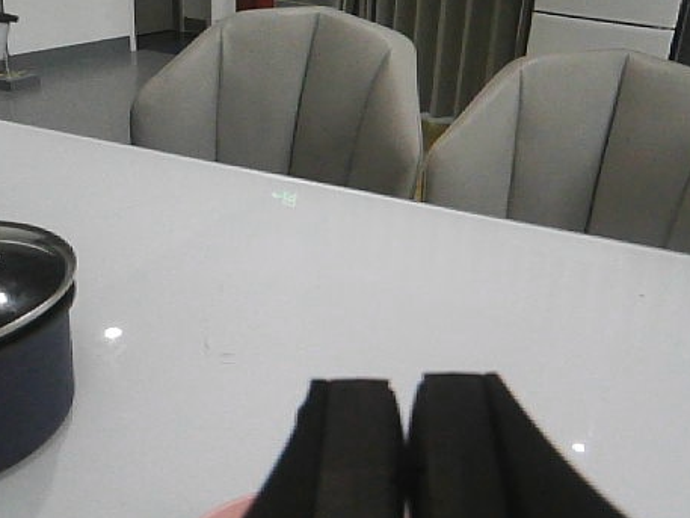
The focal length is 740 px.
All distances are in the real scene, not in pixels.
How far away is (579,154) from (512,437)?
1.036m

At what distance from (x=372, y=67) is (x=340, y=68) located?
0.184ft

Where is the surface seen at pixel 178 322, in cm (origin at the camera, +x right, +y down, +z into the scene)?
(-13.4, 5.1, 61.7)

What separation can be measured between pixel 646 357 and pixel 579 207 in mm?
504

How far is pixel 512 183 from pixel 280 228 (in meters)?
0.430

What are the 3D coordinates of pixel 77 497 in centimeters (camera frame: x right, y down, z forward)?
(-15.1, 13.5, 44.1)

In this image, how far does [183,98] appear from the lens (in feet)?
3.868

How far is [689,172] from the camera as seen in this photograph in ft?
3.183

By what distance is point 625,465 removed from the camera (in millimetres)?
481

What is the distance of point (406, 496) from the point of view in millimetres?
93

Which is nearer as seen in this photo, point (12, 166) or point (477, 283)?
point (477, 283)

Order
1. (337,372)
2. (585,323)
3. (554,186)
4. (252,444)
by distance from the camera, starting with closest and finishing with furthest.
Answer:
(252,444), (337,372), (585,323), (554,186)

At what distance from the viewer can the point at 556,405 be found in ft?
1.763

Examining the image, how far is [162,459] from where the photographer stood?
471 mm

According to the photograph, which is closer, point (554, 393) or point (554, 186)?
point (554, 393)

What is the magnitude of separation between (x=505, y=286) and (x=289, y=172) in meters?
0.609

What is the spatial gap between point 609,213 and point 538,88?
21.0cm

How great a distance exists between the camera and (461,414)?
100mm

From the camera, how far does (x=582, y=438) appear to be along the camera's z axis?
1.656 ft

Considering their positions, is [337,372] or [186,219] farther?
[186,219]

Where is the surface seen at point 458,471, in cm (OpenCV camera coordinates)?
(1.3, 2.5, 8.8)

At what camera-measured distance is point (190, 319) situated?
62.1cm

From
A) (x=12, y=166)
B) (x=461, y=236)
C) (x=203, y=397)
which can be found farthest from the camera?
(x=12, y=166)
